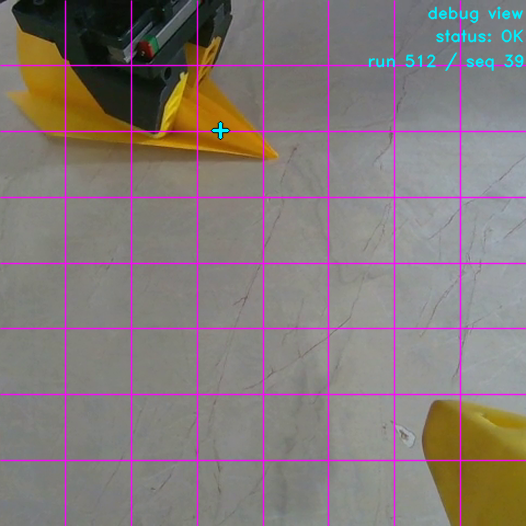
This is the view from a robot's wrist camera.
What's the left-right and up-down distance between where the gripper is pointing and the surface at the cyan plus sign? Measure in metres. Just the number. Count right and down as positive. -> (0.010, -0.032)
